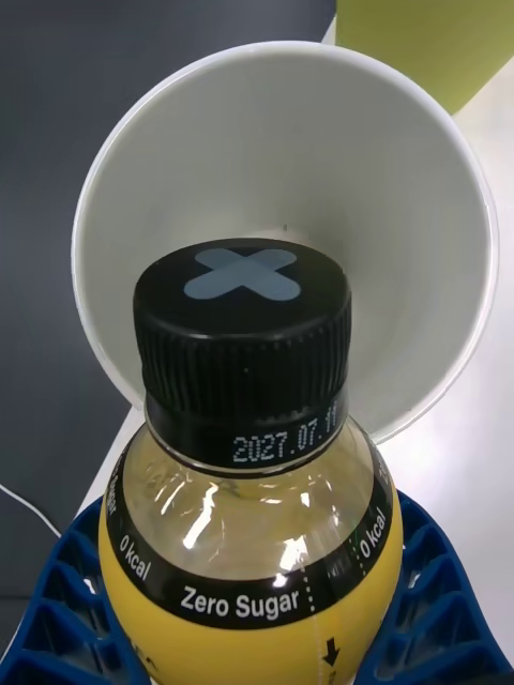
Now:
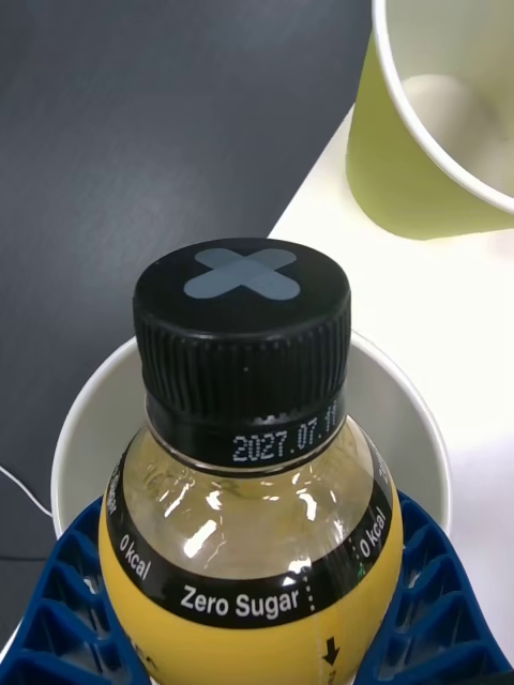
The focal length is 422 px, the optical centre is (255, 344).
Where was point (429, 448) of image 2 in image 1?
[461, 170]
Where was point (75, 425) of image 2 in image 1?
[94, 188]
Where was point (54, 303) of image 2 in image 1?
[65, 317]
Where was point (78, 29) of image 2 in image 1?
[76, 65]
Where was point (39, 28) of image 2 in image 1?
[40, 69]
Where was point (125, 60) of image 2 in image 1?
[120, 86]
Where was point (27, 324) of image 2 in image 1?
[39, 341]
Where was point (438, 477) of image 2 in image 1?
[475, 196]
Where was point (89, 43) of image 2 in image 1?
[86, 76]
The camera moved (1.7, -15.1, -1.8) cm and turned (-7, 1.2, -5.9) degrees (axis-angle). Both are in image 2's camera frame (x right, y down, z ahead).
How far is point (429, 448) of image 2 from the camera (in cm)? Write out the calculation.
Same point in image 1: (461, 170)
Lens distortion: small
Corrected for the turn = (461, 170) rotated by (7, -1.2, 5.9) degrees = (482, 132)
Parallax in y = 132 - 448 = -316 px
Pixels from centre = 132 - 344 = -212 px
Depth = (focal length × move down - pixels from centre × move ahead) / parallax = (422 × (-15.1) - (-212) × (-1.8)) / (-316) = (-6372.2 - 381.6) / (-316) = -6753.8 / (-316) = 21.4 cm
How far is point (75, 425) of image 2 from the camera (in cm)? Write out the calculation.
Same point in image 1: (94, 188)
Lens distortion: small
Corrected for the turn = (94, 188) rotated by (7, -1.2, 5.9) degrees = (95, 107)
Parallax in y = 107 - 425 = -318 px
Pixels from centre = 107 - 344 = -237 px
Depth = (focal length × move down - pixels from centre × move ahead) / parallax = (422 × (-15.1) - (-237) × (-1.8)) / (-318) = (-6372.2 - 426.6) / (-318) = -6798.8 / (-318) = 21.4 cm
